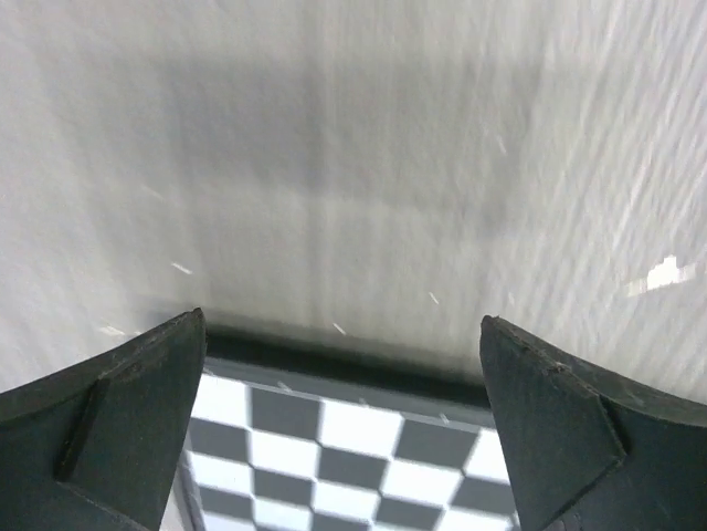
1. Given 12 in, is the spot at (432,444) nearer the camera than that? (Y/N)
Y
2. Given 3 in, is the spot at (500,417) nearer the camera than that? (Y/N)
N
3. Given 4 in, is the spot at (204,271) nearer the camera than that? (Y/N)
N
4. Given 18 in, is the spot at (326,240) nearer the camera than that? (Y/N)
Y
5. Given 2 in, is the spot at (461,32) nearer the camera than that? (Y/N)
N
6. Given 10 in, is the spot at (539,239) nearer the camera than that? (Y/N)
Y
